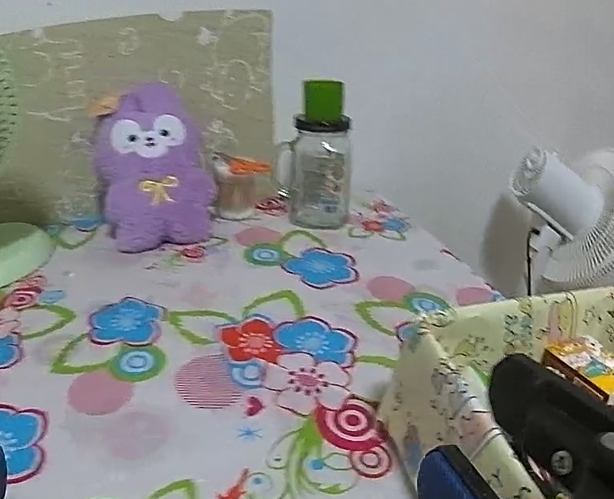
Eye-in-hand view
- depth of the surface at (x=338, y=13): 27 inches
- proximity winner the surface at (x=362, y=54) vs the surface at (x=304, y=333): the surface at (x=304, y=333)
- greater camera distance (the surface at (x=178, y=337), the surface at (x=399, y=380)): the surface at (x=178, y=337)
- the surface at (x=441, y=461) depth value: 4 inches
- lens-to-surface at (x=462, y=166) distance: 35 inches
